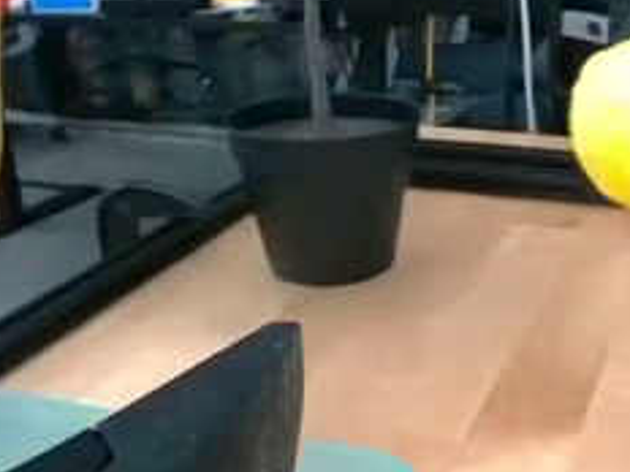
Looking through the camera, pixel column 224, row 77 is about 3.81 m away.
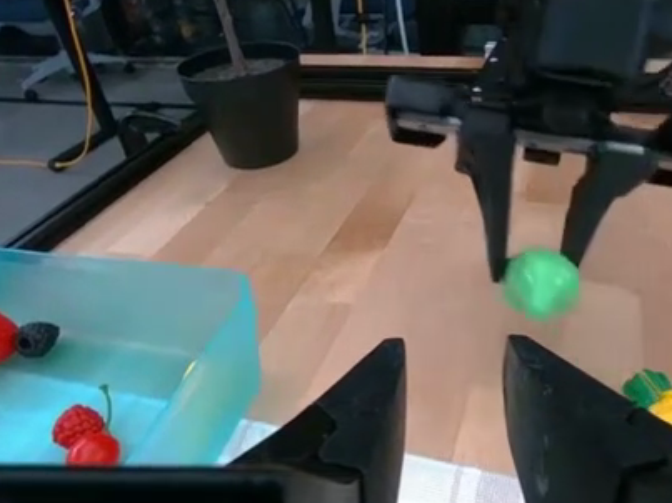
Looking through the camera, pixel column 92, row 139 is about 3.05 m away.
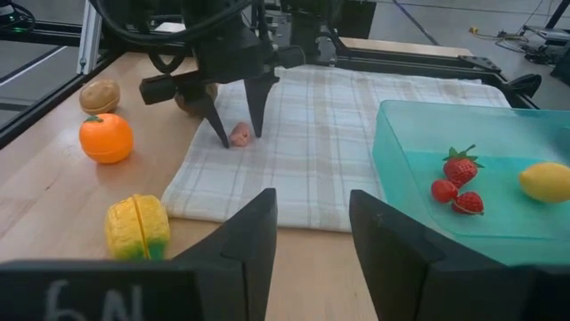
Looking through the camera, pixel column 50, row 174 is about 0.31 m away.
